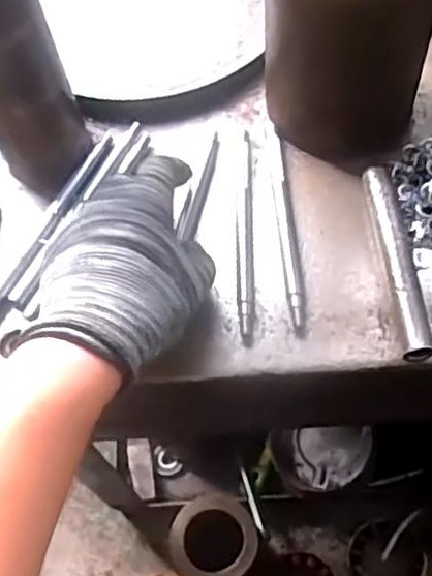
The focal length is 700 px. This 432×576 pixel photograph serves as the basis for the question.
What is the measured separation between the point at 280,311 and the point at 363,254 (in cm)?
7.3

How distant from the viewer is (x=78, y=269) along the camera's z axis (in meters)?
0.391

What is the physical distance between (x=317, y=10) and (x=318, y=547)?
0.605m

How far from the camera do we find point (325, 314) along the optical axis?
0.464 metres

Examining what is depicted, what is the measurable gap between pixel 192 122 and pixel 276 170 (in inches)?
3.24

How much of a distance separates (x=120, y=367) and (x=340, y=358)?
0.505 feet

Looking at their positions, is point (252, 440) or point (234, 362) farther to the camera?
point (252, 440)

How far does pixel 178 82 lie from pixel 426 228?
0.718 feet

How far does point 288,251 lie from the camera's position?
18.84 inches

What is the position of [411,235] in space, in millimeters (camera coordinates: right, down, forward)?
(136, -37, 482)

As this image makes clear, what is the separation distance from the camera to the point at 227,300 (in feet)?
1.545

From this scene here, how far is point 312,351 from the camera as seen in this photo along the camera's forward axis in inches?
17.84

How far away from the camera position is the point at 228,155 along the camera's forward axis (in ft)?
1.714

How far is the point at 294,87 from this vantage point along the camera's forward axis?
1.592 ft

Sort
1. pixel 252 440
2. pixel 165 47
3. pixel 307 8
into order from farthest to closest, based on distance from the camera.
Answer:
pixel 252 440 → pixel 165 47 → pixel 307 8

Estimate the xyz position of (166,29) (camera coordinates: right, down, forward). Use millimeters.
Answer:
(-39, -205, 567)

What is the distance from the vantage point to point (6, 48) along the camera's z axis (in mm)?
420

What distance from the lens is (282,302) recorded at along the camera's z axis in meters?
0.465

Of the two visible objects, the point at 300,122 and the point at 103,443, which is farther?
the point at 103,443

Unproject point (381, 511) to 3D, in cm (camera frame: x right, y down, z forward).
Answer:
(19.2, 25.9, 79.4)

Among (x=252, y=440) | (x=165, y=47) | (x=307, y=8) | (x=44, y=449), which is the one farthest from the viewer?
(x=252, y=440)

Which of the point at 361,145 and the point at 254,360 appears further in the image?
the point at 361,145

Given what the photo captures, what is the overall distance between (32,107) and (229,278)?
16.8 centimetres
